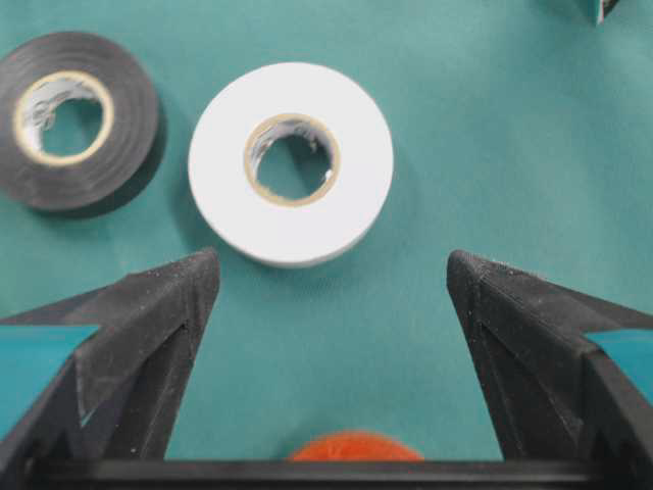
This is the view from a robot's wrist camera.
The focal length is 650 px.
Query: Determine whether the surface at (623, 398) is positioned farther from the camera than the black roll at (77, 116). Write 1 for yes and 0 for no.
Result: 0
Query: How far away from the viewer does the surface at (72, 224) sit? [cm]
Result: ~25.7 cm
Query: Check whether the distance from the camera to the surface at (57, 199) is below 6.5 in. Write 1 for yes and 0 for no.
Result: 0
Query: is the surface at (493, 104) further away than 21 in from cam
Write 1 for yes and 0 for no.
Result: 0
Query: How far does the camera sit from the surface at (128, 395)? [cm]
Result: ~13.4 cm
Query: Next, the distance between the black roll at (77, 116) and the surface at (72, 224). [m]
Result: ~0.045 m
